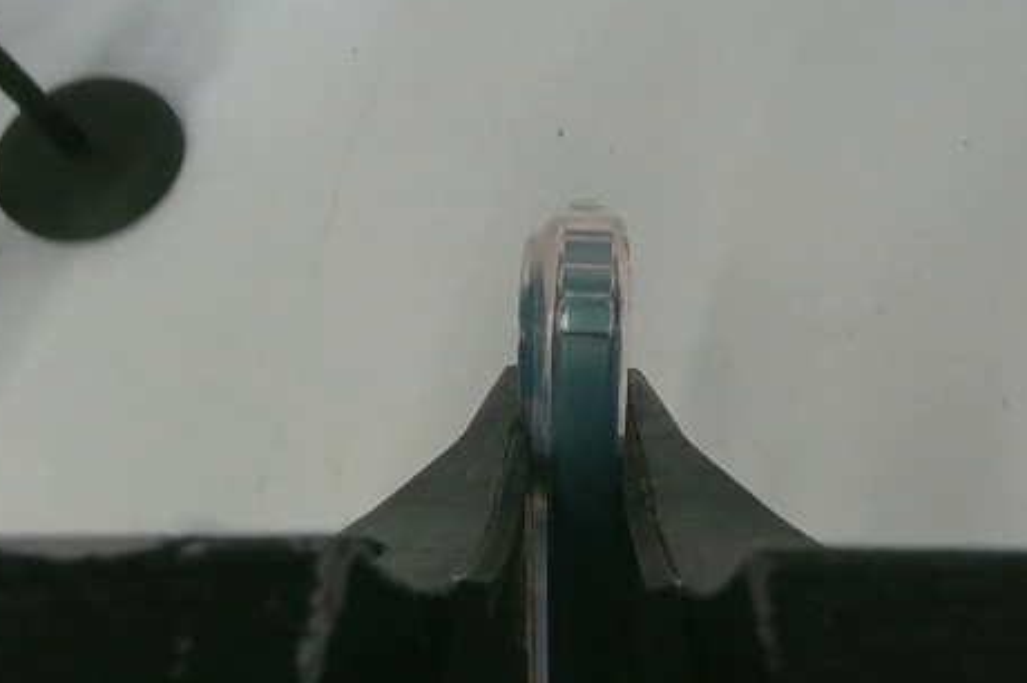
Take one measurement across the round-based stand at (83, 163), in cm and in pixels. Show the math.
Real size ≈ 11.2 cm
Opposite edges: (12, 218), (164, 102)
Size in the image = √((164 − 12)² + (218 − 102)²) = 191 px
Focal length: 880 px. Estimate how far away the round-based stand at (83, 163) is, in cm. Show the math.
Distance from the camera = focal length × real size / size in the image = 880 × 11.2 / 191 = 51.6 cm
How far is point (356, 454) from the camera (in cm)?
44.6
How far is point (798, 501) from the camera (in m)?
0.408
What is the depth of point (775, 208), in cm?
47.2
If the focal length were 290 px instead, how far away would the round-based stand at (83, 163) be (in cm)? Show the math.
Distance from the camera = focal length × real size / size in the image = 290 × 11.2 / 191 = 17.0 cm
